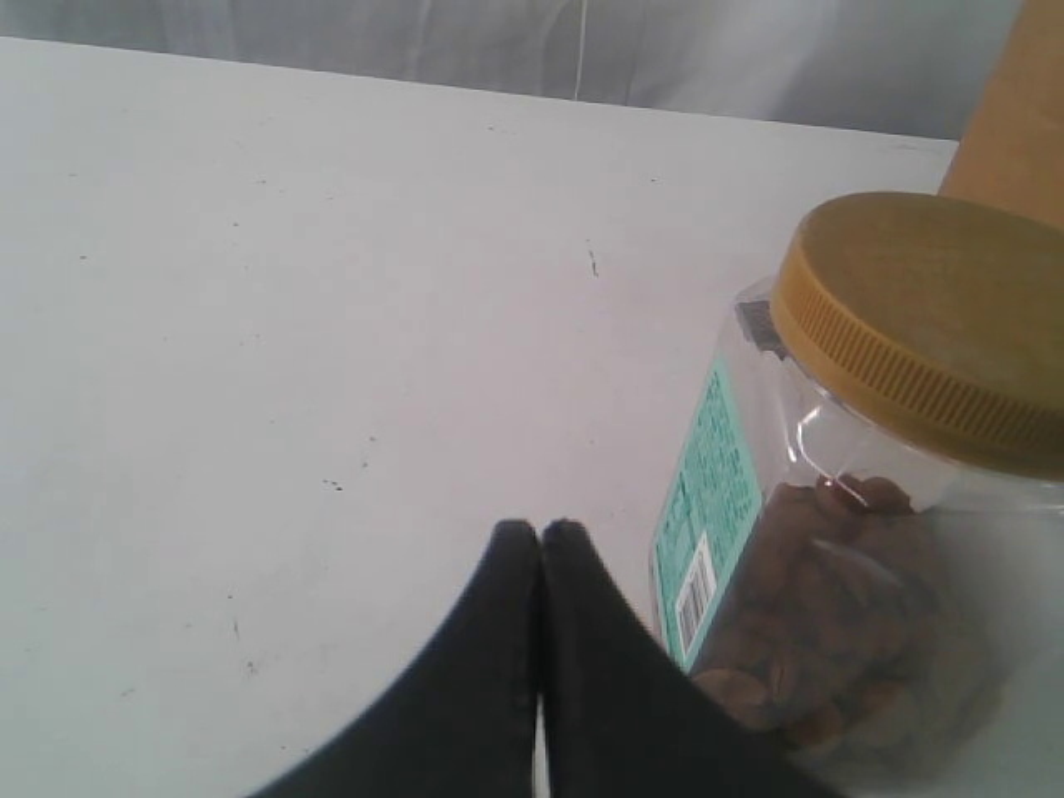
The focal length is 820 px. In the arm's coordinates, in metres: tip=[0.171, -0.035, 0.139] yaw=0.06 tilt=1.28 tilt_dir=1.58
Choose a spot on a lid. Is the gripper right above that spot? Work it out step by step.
Lid: pixel (918, 303)
Spot straight below the gripper: below the image
Error right in the image ≈ 0.083 m
Error up in the image ≈ 0.077 m
Image right, in the arm's axes = (cos(yaw), sin(yaw)) = (cos(0.06), sin(0.06)) = (0.998, 0.060)
Image up, in the arm's axes = (-sin(yaw), cos(yaw)) = (-0.060, 0.998)
Move = error right × image right + error up × image up = 0.083 × (0.998, 0.060) + 0.077 × (-0.060, 0.998) = (0.078, 0.082) m
Goal = tip + move = (0.171, -0.035) + (0.078, 0.082) = (0.249, 0.047) m
Length of the move = √(0.078² + 0.082²) = 0.113 m
Lined up (within 0.02 m)? 0.113 ≥ 0.02, so no
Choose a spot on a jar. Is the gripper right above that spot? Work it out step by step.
Jar: pixel (858, 556)
Spot straight below the gripper: below the image
Error right in the image ≈ 0.081 m
Error up in the image ≈ 0.048 m
Image right, in the arm's axes = (cos(yaw), sin(yaw)) = (cos(0.06), sin(0.06)) = (0.998, 0.060)
Image up, in the arm's axes = (-sin(yaw), cos(yaw)) = (-0.060, 0.998)
Move = error right × image right + error up × image up = 0.081 × (0.998, 0.060) + 0.048 × (-0.060, 0.998) = (0.078, 0.053) m
Goal = tip + move = (0.171, -0.035) + (0.078, 0.053) = (0.249, 0.018) m
Length of the move = √(0.078² + 0.053²) = 0.094 m
Lined up (within 0.02 m)? 0.094 ≥ 0.02, so no
